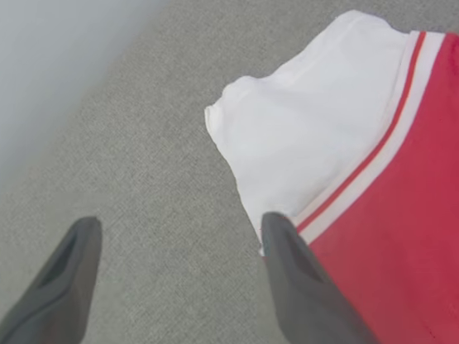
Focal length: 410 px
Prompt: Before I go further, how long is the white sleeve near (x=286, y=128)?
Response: approximately 12.9 cm

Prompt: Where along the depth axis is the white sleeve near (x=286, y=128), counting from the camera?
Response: approximately 26.7 cm

